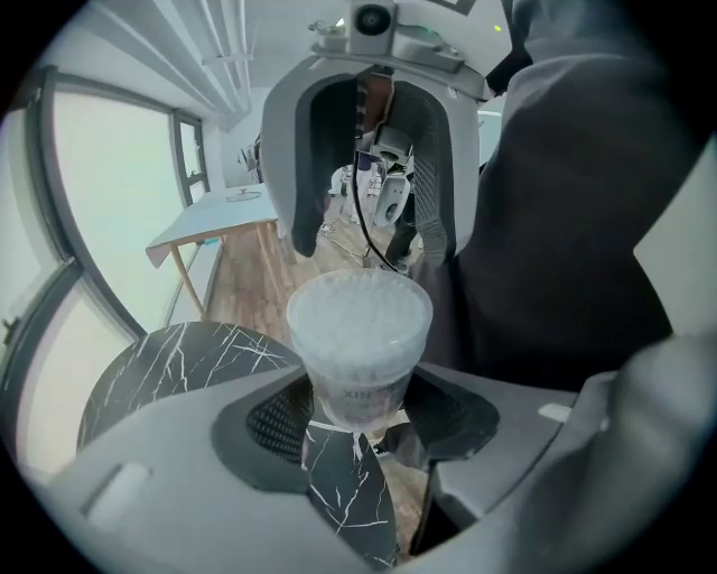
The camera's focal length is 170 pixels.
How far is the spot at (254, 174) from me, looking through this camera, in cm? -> 219.5 centimetres.
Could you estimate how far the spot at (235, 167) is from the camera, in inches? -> 90.5 inches.
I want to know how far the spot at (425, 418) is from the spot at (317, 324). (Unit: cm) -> 6.7 centimetres.
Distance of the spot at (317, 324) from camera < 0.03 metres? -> No.
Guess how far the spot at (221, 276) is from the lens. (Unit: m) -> 1.499 metres.
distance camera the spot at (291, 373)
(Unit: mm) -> 72 millimetres.
